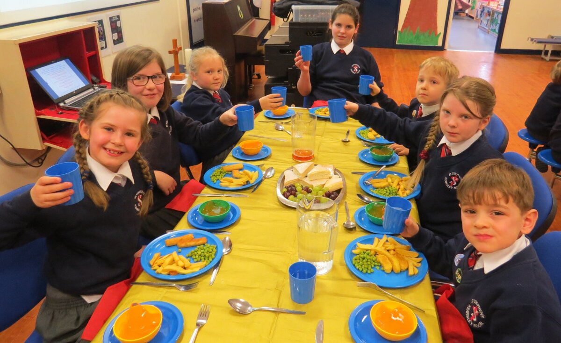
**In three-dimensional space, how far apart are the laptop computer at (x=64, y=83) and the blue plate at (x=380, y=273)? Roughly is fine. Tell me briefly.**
About 2.1 metres, straight-line.

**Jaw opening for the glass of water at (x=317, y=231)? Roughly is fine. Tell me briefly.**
It measures about 0.1 metres.

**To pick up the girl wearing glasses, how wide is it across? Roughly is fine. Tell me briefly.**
About 0.4 metres, judging by the image.

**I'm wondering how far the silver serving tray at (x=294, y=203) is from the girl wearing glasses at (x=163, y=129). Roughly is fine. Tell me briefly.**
About 0.7 metres, straight-line.

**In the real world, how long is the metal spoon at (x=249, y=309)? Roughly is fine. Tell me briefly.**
Roughly 0.2 metres at its longest.

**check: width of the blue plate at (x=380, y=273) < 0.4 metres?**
Yes.

